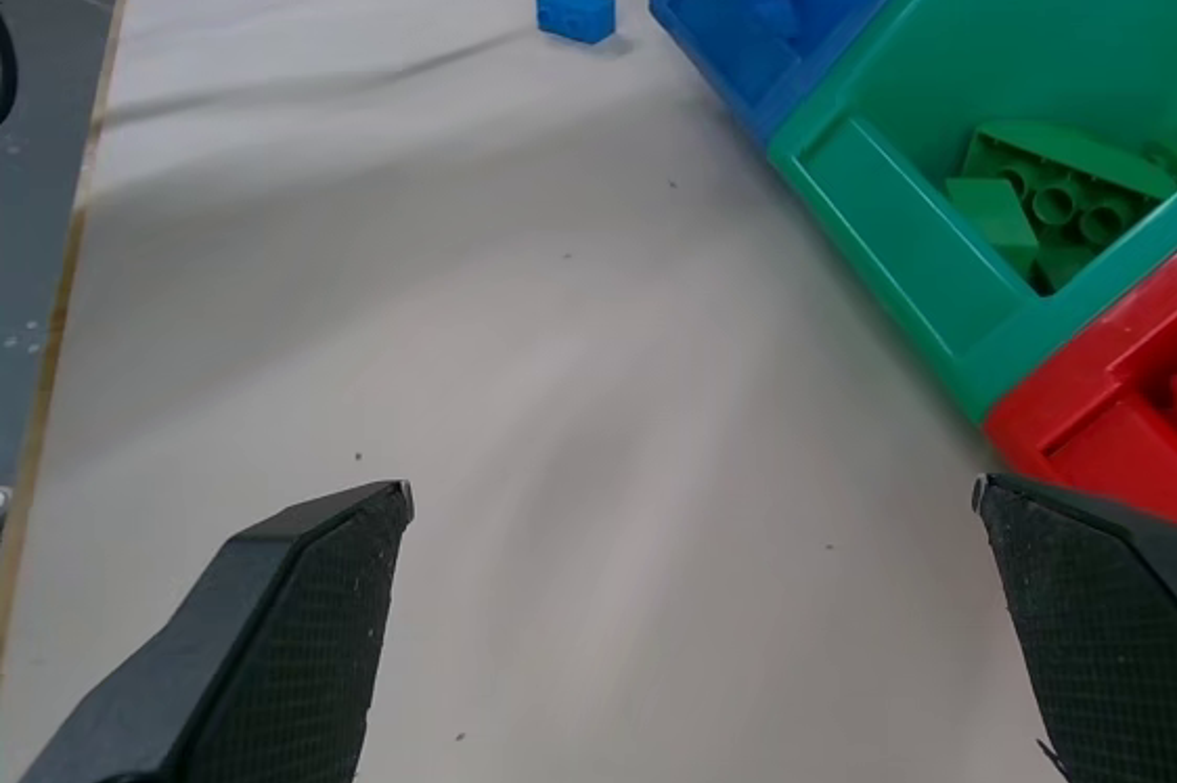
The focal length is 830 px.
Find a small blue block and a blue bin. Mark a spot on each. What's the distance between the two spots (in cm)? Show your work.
Small blue block: at (574, 11), depth ≈ 36.9 cm
Blue bin: at (734, 11), depth ≈ 30.4 cm
Offset in the image plane ≈ 7.4 cm
Depth offset = 36.9 - 30.4 = 6.5 cm
Distance = √(offset in the image plane² + depth offset²) = √(7.4² + 6.5²) = 9.8 cm
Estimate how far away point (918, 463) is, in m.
0.210
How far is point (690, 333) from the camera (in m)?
0.244
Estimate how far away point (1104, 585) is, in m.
0.077
